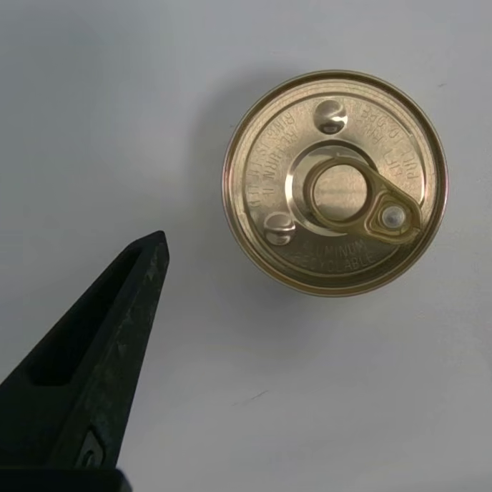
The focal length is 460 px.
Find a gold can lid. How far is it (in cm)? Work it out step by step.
Location: (334, 183)
Opposite edges: (255, 263), (414, 103)
Size in pixels = sqrt((414 - 255)**2 + (263 - 103)**2) = 226 px
True size ~ 6.6 cm
Depth = focal length * true size / size in pixels = 460 * 6.6 / 226 = 13.4 cm
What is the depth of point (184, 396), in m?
0.20
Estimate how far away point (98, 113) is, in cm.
17.7
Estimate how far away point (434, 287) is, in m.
0.18
